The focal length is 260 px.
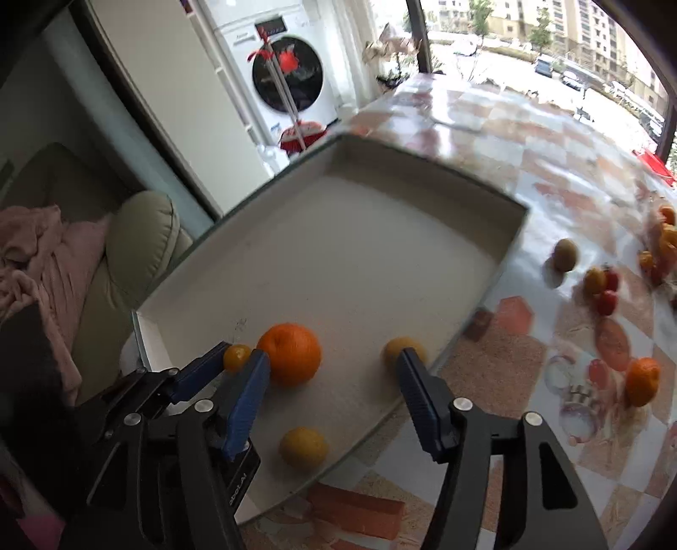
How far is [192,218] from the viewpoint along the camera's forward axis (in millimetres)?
842

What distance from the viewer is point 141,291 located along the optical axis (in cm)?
48.7

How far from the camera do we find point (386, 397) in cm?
14.4

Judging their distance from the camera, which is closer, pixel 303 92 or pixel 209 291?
pixel 209 291

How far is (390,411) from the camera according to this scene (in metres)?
0.133

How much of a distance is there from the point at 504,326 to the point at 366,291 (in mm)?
102

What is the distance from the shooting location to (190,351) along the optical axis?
19.3cm

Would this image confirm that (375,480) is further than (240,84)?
No

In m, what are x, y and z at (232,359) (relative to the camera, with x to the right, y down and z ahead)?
(-0.063, 0.045, 0.152)

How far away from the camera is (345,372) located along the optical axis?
0.157m

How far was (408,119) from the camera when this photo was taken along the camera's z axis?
0.302m

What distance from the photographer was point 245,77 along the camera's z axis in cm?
86.8

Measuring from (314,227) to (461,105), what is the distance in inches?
13.50

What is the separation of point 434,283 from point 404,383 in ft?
0.299

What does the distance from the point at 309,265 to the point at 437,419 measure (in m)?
0.157

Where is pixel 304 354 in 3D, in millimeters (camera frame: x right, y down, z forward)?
(-15, 36, 141)

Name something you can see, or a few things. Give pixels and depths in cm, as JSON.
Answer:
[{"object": "orange", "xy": [290, 353], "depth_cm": 13.7}]

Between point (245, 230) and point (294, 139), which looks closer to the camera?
point (245, 230)
